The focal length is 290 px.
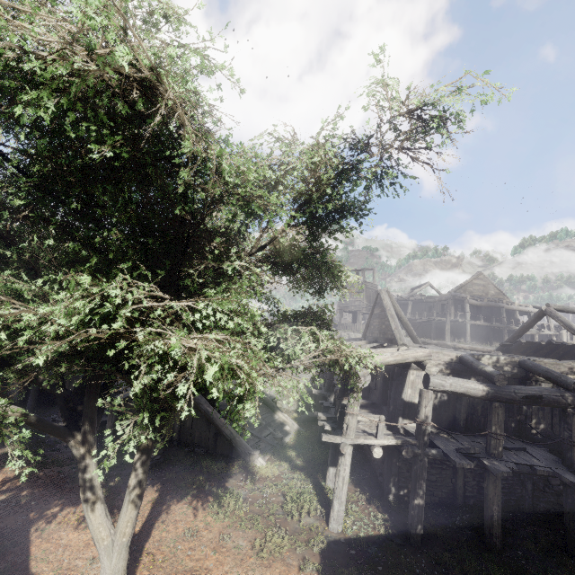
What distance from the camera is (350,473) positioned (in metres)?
12.7

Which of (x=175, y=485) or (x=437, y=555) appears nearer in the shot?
(x=437, y=555)

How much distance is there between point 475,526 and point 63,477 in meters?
15.3

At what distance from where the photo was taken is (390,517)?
10.0 metres

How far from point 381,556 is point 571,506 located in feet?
20.0

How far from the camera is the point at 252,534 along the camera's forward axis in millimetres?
8852

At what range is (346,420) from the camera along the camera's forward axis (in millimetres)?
9805

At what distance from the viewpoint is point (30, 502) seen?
983 cm

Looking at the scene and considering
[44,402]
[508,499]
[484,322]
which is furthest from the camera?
[484,322]

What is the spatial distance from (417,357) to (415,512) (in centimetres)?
469

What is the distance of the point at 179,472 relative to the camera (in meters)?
12.3

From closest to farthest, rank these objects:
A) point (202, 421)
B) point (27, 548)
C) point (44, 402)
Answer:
1. point (27, 548)
2. point (202, 421)
3. point (44, 402)

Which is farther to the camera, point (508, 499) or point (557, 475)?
point (508, 499)

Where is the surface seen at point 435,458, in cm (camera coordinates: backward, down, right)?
(-915, 545, 470)

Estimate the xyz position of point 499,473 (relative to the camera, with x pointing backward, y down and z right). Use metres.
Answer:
(-8.26, 5.35, 6.10)

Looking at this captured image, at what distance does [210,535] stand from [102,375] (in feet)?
21.4

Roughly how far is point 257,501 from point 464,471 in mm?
7958

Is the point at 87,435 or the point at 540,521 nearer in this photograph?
the point at 87,435

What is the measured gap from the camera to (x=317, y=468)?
13188mm

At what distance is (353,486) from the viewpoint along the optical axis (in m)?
11.8

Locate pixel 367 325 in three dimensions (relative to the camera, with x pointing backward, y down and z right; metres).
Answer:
(-19.72, 2.62, 5.45)

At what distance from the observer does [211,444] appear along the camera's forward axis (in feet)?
47.0

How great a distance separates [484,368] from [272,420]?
11815mm
